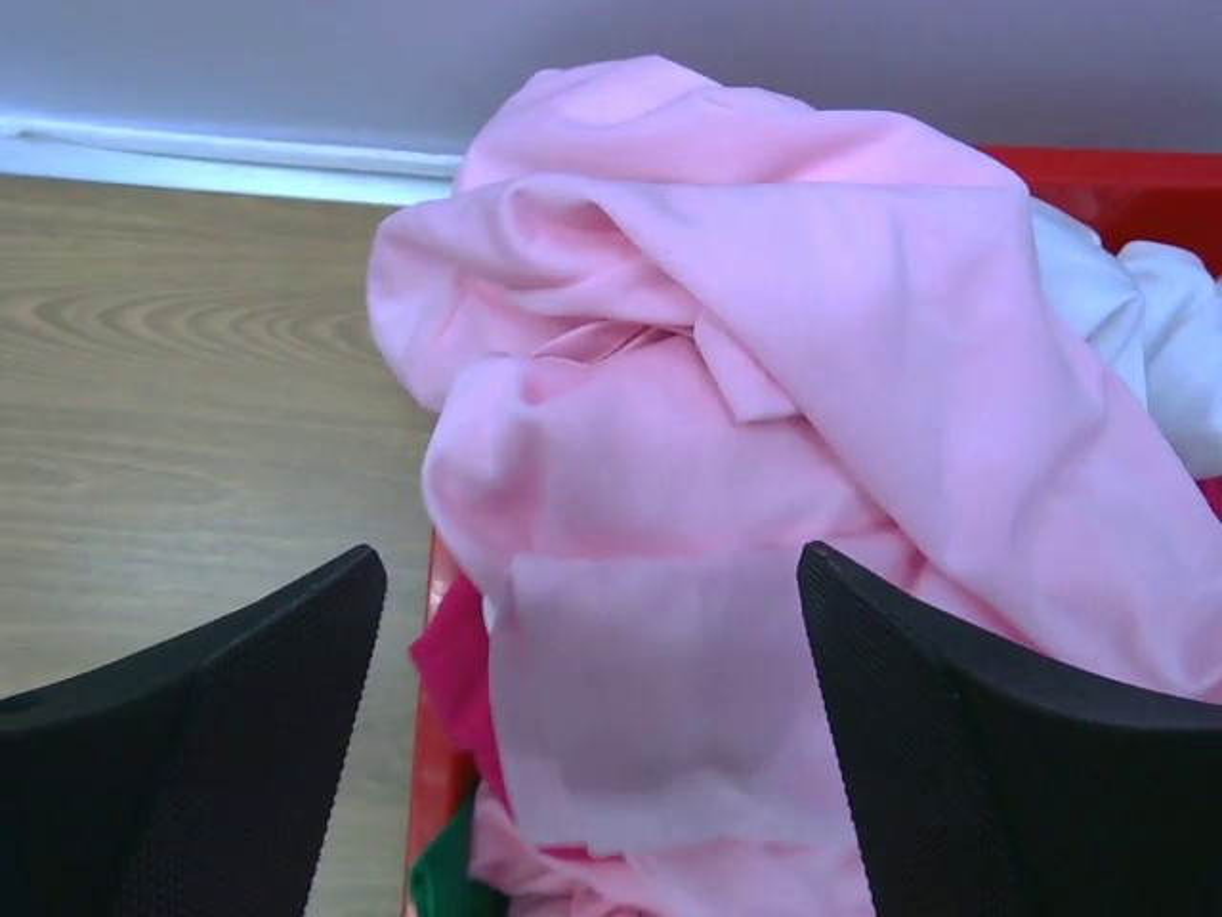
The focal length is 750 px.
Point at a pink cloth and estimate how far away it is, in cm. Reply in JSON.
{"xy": [718, 329], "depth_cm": 16.7}
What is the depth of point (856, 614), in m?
0.11
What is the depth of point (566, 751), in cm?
17.3
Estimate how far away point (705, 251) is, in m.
0.16
